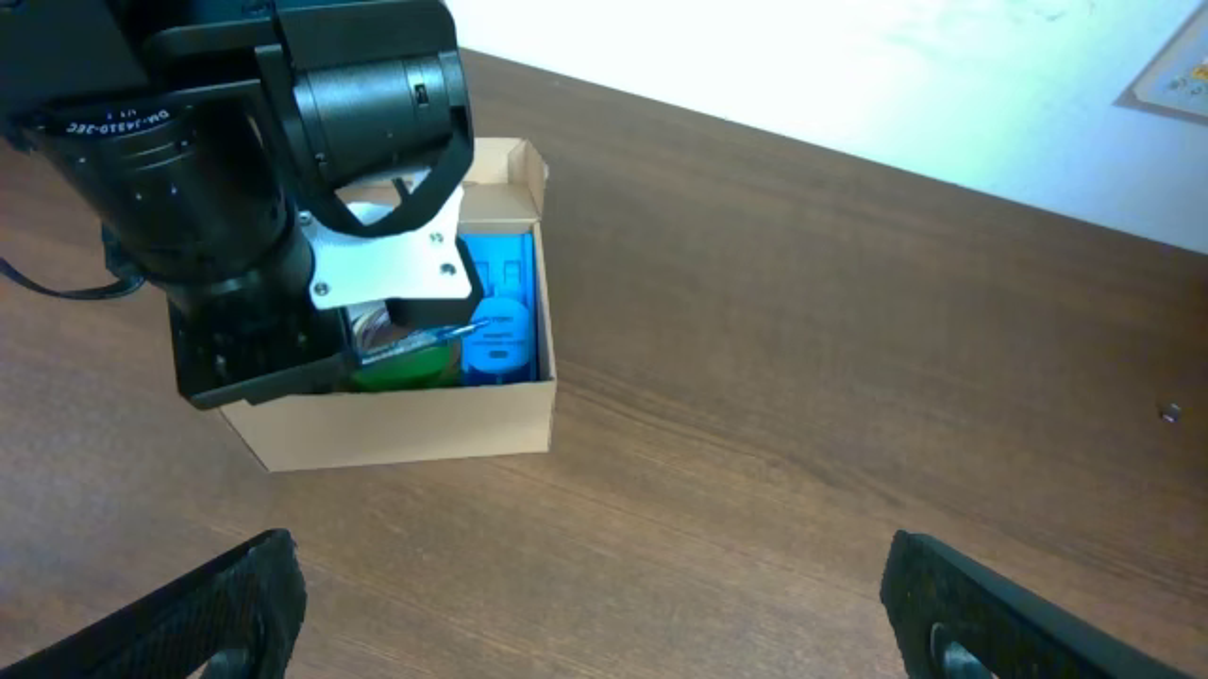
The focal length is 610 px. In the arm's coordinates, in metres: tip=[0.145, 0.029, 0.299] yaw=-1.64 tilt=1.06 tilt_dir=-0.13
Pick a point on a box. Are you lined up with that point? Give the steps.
Box: pixel (336, 430)
Going straight down, the gripper lands: below the image
Error right in the image ≈ -0.135 m
Error up in the image ≈ 0.146 m
Image right, in the arm's axes = (cos(yaw), sin(yaw)) = (cos(-1.64), sin(-1.64)) = (-0.069, -0.998)
Image up, in the arm's axes = (-sin(yaw), cos(yaw)) = (0.998, -0.069)
Move = error right · image right + error up · image up = -0.135 · (-0.069, -0.998) + 0.146 · (0.998, -0.069) = (0.155, 0.125) m
New position = tip + move = (0.145, 0.029) + (0.155, 0.125) = (0.300, 0.154) m
Length of the move = √(0.155² + 0.125²) = 0.199 m
Lined up (within 0.02 m)? 0.199 ≥ 0.02, so no
